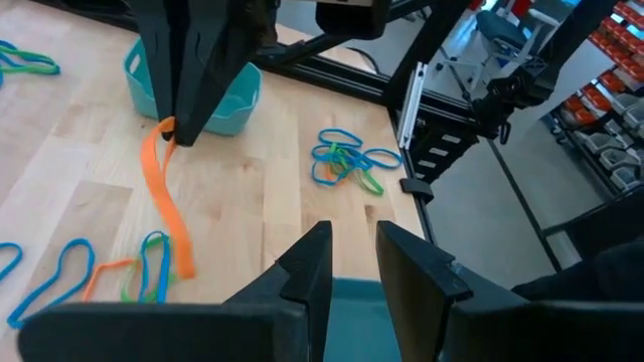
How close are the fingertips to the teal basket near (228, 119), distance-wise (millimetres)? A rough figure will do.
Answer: 337
